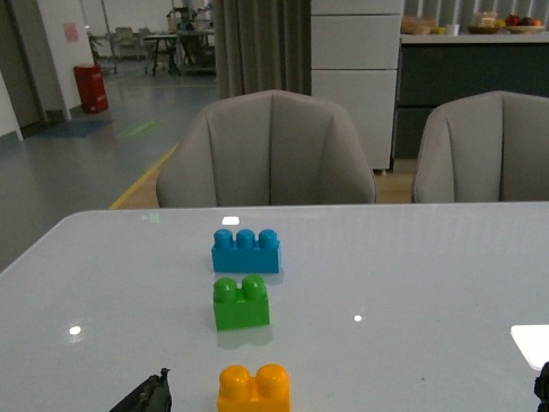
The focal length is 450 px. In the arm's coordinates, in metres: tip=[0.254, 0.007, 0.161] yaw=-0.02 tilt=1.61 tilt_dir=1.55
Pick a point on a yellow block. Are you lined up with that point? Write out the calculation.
Yellow block: pixel (255, 399)
Where the gripper would land if it went straight down: below the image
Error right in the image: about -0.040 m
Error up in the image: about 0.207 m
Image right, in the arm's axes = (cos(yaw), sin(yaw)) = (cos(-0.02), sin(-0.02)) = (1.000, -0.020)
Image up, in the arm's axes = (-sin(yaw), cos(yaw)) = (0.020, 1.000)
Move = error right * image right + error up * image up = -0.040 * (1.000, -0.020) + 0.207 * (0.020, 1.000) = (-0.036, 0.208) m
Goal = tip + move = (0.254, 0.007) + (-0.036, 0.208) = (0.218, 0.215) m
Length of the move = sqrt((-0.036)^2 + 0.208^2) = 0.211 m
Lined up (within 0.02 m)? 0.211 >= 0.02, so no
